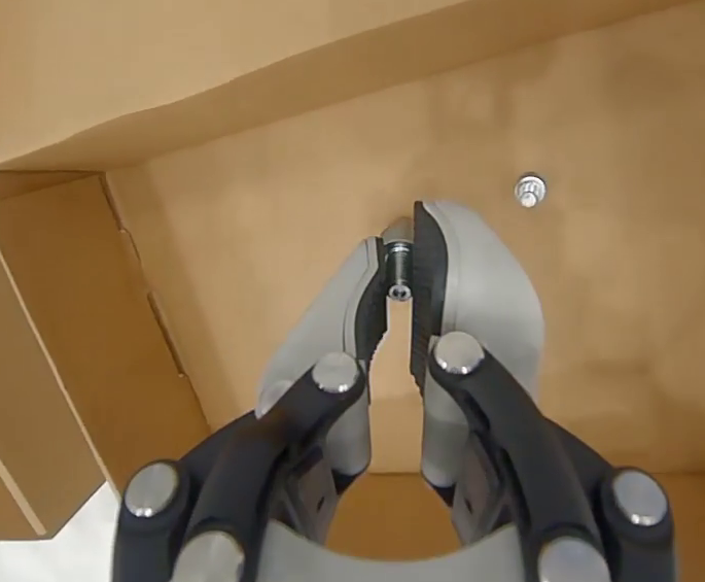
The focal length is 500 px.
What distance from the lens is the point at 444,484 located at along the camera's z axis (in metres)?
0.097

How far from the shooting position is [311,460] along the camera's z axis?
0.085 meters

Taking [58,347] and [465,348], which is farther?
[58,347]

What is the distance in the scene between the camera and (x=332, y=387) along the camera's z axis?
3.50 inches

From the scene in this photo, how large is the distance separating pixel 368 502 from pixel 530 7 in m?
0.240

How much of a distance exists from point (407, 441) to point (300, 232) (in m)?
0.124

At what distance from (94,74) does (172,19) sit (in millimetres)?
41

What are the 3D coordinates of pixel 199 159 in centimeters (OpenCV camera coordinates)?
(-7.5, -6.7, 24.7)

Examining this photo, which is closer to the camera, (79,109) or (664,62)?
(664,62)

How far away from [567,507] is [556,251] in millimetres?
155

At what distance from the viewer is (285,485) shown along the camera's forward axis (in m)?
0.079

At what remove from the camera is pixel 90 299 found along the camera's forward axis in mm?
258

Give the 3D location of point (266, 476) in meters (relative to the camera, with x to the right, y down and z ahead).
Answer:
(-0.012, 0.027, 0.076)

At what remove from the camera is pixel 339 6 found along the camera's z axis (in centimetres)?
13.8

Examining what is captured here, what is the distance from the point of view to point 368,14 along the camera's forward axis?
0.134m

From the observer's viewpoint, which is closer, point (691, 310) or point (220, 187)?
point (691, 310)

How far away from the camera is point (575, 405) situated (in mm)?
227

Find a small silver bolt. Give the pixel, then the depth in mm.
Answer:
(399, 273), 122 mm
